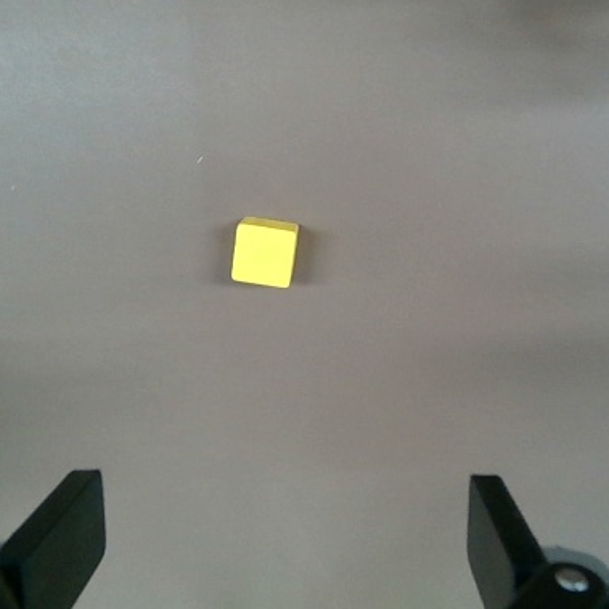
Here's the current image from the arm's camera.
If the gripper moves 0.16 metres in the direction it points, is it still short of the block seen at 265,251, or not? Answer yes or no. Yes.
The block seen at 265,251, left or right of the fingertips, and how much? 43 millimetres to the left.
